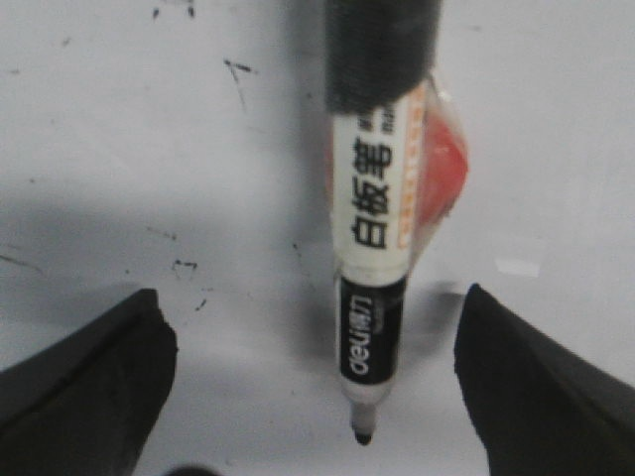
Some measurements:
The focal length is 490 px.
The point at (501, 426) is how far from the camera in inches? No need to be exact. 4 inches
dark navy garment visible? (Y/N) N
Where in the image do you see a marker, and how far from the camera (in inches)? (377, 249), 3 inches
